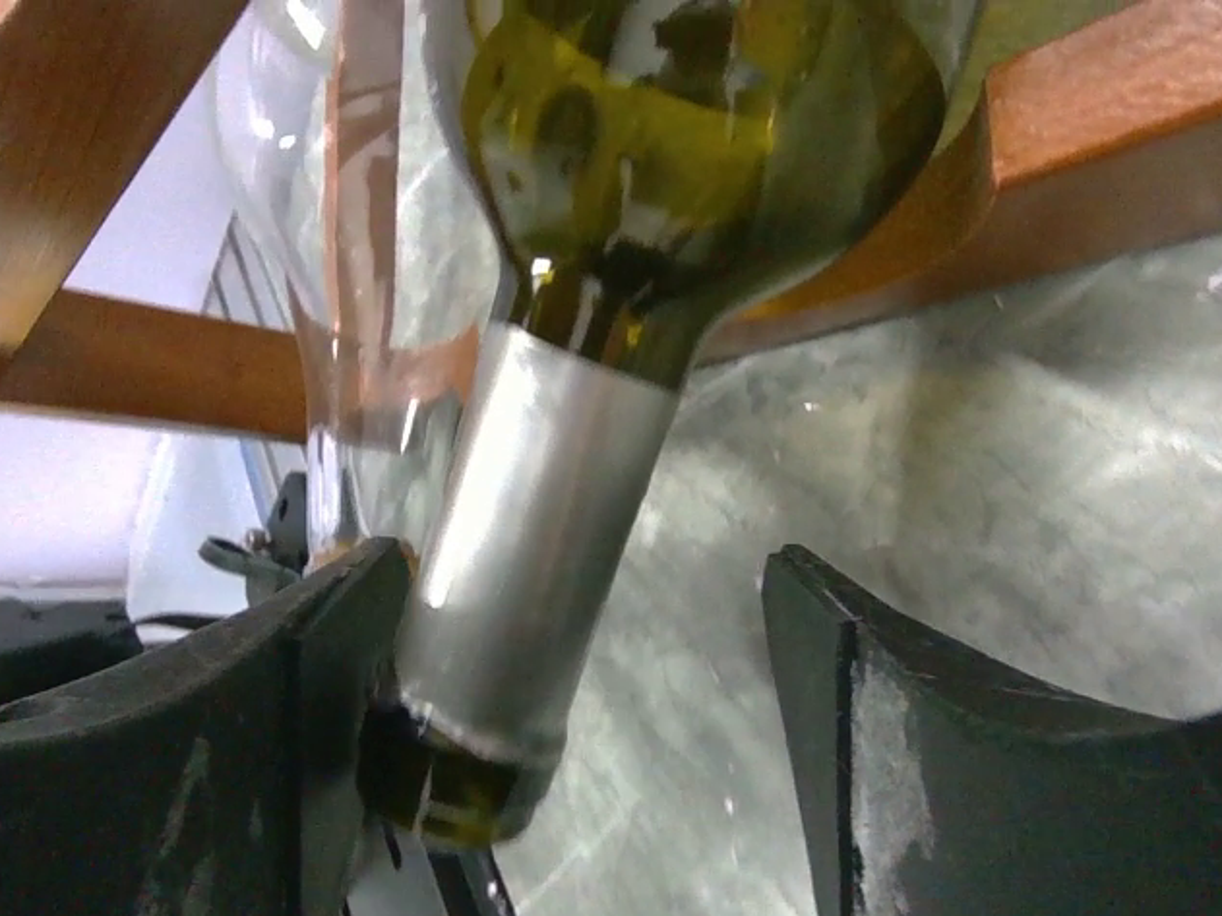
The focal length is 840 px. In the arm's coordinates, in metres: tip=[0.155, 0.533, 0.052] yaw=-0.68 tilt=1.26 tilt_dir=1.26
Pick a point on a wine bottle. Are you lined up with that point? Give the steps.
Wine bottle: at (672, 117)
Spot straight below the gripper: (731, 577)
Error right in the image ≈ 0.055 m (measured parallel to the ground, though from here the point appears left of the landing spot)
Error up in the image ≈ 0.048 m
Image right, in the arm's axes = (cos(yaw), sin(yaw)) = (cos(-0.68), sin(-0.68)) = (0.778, -0.629)
Image up, in the arm's axes = (-sin(yaw), cos(yaw)) = (0.629, 0.778)
Move = error right * image right + error up * image up = 0.055 * (0.778, -0.629) + 0.048 * (0.629, 0.778) = (0.073, 0.003) m
New position = tip + move = (0.155, 0.533) + (0.073, 0.003) = (0.228, 0.536) m
Length of the move = sqrt(0.073^2 + 0.003^2) = 0.073 m
Lined up (within 0.02 m)? 0.073 >= 0.02, so no
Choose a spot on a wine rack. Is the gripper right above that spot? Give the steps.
Wine rack: at (1137, 117)
Spot straight below the gripper: (731, 577)
Error right in the image ≈ 0.095 m
Error up in the image ≈ 0.040 m
Image right, in the arm's axes = (cos(yaw), sin(yaw)) = (cos(-0.68), sin(-0.68)) = (0.778, -0.629)
Image up, in the arm's axes = (-sin(yaw), cos(yaw)) = (0.629, 0.778)
Move = error right * image right + error up * image up = 0.095 * (0.778, -0.629) + 0.040 * (0.629, 0.778) = (0.099, -0.029) m
New position = tip + move = (0.155, 0.533) + (0.099, -0.029) = (0.254, 0.504) m
Length of the move = sqrt(0.099^2 + (-0.029)^2) = 0.103 m
Lined up (within 0.02 m)? 0.103 >= 0.02, so no
